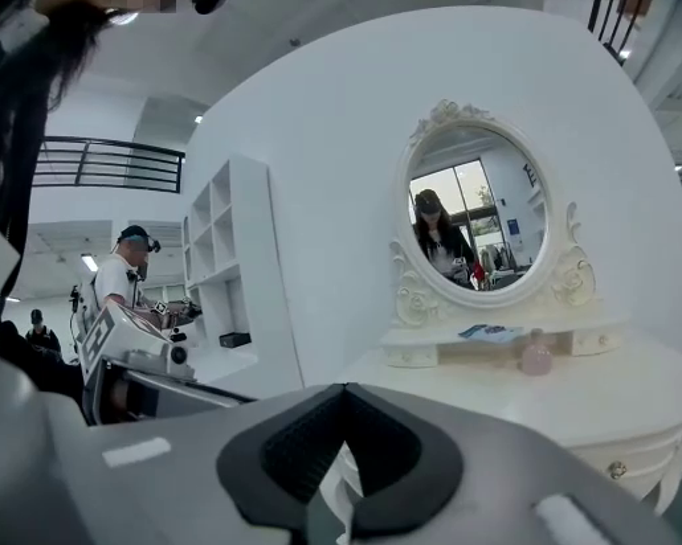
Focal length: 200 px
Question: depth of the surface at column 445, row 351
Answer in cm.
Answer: about 52.8 cm

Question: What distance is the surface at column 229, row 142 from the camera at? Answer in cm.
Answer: about 148.4 cm

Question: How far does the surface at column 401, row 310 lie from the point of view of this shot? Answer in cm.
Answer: about 67.1 cm

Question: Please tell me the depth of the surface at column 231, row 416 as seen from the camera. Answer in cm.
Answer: about 6.2 cm

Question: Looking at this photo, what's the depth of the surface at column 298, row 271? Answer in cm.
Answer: about 103.7 cm

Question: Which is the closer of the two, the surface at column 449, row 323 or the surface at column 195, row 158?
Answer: the surface at column 449, row 323

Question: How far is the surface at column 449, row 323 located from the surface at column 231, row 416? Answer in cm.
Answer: about 67.0 cm

